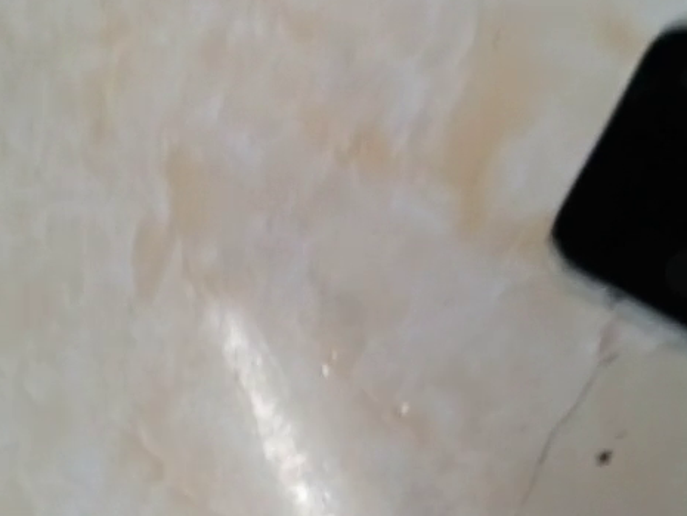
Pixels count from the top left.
**Question:** Give the depth of pixel column 204, row 266 relative to the camera.
[A] 10.6 cm
[B] 21.0 cm
**Answer:** B

**Question:** Work out how far pixel column 237, row 334 is from the camera's viewpoint.
[A] 11.8 cm
[B] 19.8 cm
**Answer:** B

**Question:** Could you check which is nearer to the camera, pixel column 241, row 247 or pixel column 584, row 419?
[A] pixel column 584, row 419
[B] pixel column 241, row 247
**Answer:** A

**Question:** what is distance of pixel column 214, row 515 to the camera
[A] 36.8 cm
[B] 18.2 cm
**Answer:** B

**Question:** How far does pixel column 28, row 119 lie from the point of view of this shot?
[A] 55.0 cm
[B] 38.5 cm
[C] 27.0 cm
**Answer:** C

**Question:** What's the range from the camera to pixel column 423, row 192?
[A] 19.0 cm
[B] 12.1 cm
**Answer:** A

